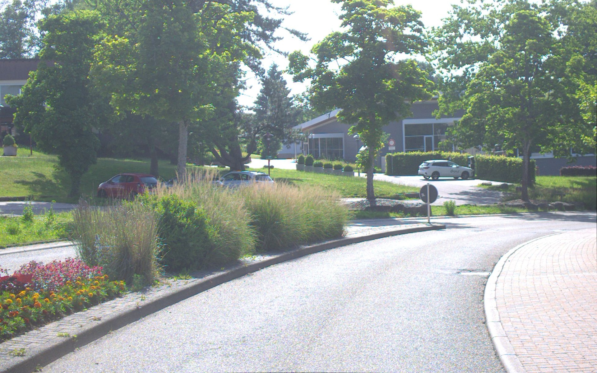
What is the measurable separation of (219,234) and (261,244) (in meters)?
1.55

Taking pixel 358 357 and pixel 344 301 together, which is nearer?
pixel 358 357

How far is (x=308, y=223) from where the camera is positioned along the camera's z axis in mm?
20193

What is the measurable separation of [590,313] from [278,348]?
3743mm

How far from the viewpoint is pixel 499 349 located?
30.3ft

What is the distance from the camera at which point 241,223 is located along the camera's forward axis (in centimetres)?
1609

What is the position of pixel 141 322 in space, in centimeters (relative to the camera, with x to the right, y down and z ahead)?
(-156, 140, 1074)

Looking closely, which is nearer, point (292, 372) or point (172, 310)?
point (292, 372)

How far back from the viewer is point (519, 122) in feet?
177

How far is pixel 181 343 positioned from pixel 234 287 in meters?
4.82

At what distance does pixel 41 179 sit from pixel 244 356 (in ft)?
160

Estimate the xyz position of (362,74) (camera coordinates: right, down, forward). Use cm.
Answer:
(271, -439, 4363)

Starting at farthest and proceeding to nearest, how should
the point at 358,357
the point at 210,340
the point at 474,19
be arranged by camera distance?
the point at 474,19, the point at 210,340, the point at 358,357

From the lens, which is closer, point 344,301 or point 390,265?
point 344,301

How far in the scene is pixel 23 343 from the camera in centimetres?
883

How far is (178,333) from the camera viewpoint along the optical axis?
10301mm

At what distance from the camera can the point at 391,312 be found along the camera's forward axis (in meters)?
11.9

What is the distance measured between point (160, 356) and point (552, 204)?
48.4 m

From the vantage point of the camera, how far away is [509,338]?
9.79m

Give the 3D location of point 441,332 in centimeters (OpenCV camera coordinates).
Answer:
(141, 144, 1038)

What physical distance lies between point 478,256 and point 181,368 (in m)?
12.9

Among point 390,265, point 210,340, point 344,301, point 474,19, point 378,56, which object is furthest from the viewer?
point 474,19

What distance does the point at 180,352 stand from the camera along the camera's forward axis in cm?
916
